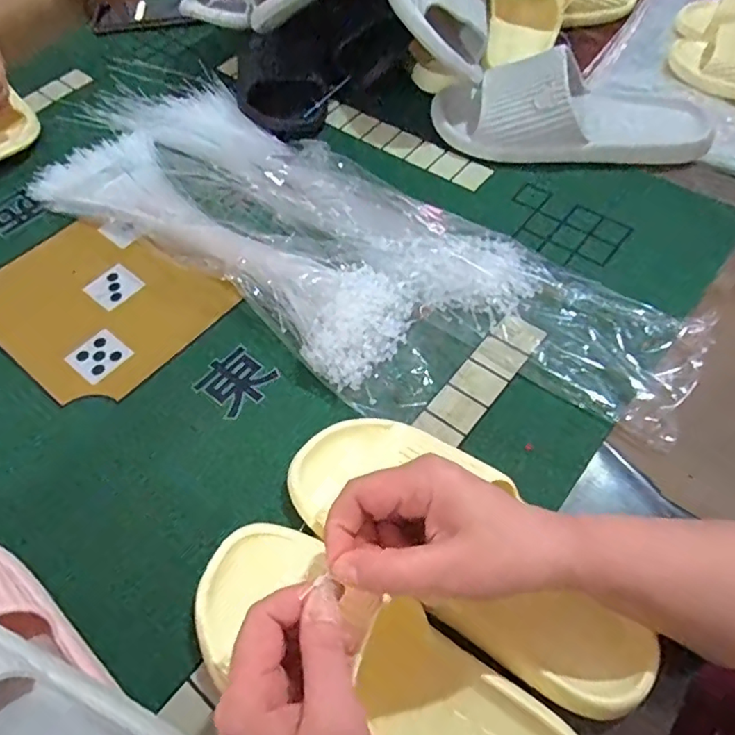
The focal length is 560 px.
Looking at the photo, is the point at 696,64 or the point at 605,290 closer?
the point at 605,290

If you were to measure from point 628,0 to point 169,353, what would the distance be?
824 millimetres

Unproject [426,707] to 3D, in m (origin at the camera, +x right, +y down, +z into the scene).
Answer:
(0.034, 0.194, 0.318)

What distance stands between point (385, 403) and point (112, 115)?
20.95 inches

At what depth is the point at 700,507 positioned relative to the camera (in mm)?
398

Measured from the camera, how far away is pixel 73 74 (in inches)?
28.81

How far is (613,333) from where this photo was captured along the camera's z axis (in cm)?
46.0

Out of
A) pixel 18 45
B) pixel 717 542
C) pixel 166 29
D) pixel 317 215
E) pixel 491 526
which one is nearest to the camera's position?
pixel 491 526

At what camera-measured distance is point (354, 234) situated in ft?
1.691

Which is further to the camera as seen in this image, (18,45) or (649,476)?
(18,45)

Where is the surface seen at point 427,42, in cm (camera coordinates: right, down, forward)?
(6.2, -33.5, 57.1)

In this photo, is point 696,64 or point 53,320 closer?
point 53,320

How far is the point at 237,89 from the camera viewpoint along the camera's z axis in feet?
2.200

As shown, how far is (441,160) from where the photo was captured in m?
0.613

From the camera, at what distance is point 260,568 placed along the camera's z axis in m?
0.356

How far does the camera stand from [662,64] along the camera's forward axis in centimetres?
69.0

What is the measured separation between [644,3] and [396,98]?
16.41 inches

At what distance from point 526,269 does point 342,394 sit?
19.9cm

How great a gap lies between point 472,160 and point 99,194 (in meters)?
0.398

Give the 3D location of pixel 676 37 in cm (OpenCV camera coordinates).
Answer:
(40.4, -43.1, 72.6)

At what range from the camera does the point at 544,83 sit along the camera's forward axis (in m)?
0.547

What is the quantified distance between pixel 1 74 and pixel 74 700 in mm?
639

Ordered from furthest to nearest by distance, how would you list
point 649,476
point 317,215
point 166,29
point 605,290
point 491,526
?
point 166,29 > point 317,215 > point 605,290 > point 649,476 > point 491,526
